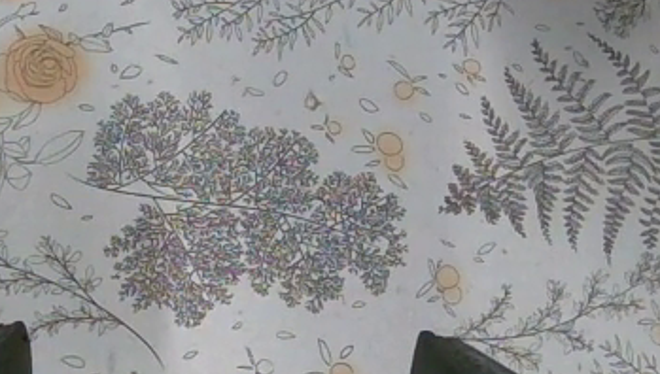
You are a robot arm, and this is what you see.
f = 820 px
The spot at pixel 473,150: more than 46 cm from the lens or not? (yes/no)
no
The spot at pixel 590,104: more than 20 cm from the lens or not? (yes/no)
yes
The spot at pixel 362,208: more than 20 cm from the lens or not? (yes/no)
yes
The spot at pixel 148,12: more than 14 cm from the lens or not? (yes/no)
yes
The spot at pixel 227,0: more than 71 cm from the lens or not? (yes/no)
no
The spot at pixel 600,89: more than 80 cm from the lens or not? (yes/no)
no
